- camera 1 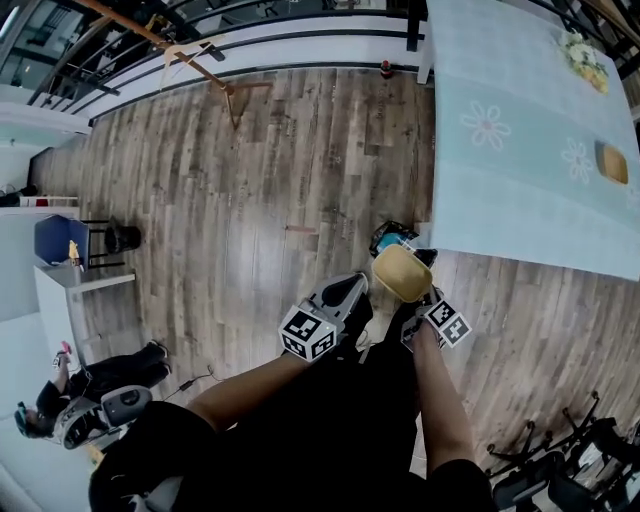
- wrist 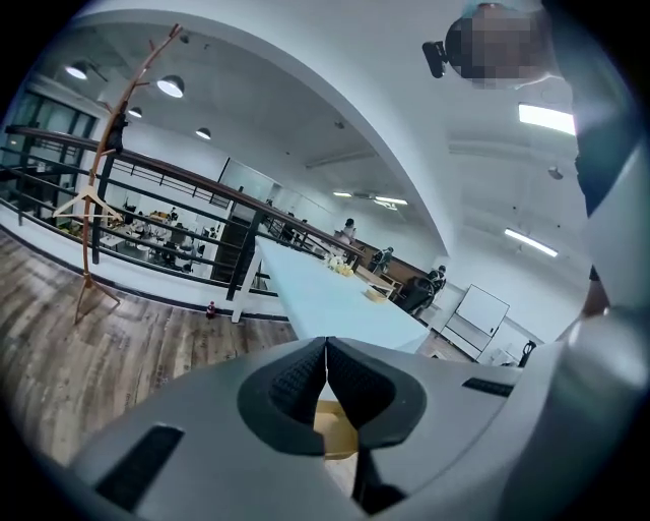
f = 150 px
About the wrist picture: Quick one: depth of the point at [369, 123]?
Roughly 44.6 inches.
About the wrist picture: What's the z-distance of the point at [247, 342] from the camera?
Roughly 40.2 inches.
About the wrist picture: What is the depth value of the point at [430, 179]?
Roughly 76.1 inches.
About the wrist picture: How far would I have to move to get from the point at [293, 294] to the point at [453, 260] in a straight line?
Roughly 194.8 inches.
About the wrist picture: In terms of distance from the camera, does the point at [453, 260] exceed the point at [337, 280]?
Yep.
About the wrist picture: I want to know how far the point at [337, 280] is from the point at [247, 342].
Roughly 32.5 inches.
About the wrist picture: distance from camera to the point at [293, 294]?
Roughly 21.2 inches.
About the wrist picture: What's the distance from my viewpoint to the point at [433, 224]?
Roughly 99.9 inches.
